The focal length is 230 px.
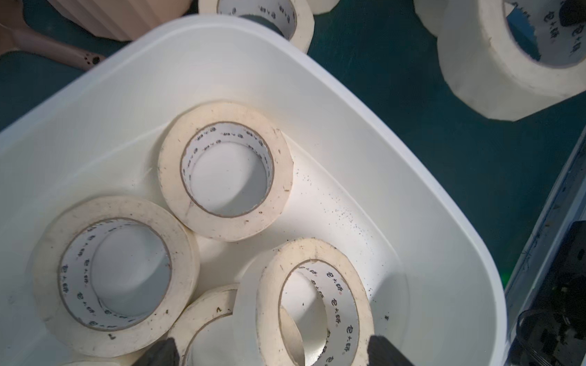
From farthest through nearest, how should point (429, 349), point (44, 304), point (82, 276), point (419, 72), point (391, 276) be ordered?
point (419, 72) → point (391, 276) → point (429, 349) → point (82, 276) → point (44, 304)

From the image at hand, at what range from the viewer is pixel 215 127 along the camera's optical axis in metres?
0.205

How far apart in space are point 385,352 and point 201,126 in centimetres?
19.0

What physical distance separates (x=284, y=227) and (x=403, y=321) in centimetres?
15.2

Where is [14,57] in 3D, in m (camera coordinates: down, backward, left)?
(-0.112, -0.209, 0.265)

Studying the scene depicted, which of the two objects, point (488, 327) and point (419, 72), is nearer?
point (488, 327)

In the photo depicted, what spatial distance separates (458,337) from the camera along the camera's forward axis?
0.627 feet

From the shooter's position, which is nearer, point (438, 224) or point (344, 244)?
point (438, 224)

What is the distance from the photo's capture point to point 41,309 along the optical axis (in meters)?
0.147

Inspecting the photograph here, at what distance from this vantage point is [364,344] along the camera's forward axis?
17.1cm

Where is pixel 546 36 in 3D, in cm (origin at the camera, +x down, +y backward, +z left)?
(-11.6, -22.8, -21.5)

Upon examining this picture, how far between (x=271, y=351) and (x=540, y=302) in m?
0.342

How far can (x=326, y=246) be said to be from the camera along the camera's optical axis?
19.3 cm

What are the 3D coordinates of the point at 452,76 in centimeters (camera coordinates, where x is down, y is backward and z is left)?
(-7.9, -20.5, -12.7)

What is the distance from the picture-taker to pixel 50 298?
150 mm

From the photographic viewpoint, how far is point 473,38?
0.609ft

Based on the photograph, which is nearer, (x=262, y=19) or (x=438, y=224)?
(x=438, y=224)

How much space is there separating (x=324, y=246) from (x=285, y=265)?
4.2 centimetres

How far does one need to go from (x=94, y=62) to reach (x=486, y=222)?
1.501ft

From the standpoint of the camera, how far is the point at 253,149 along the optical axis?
23.9 centimetres

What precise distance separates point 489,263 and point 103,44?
393mm

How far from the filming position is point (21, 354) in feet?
0.532

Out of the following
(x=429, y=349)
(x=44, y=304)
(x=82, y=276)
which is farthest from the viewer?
(x=429, y=349)
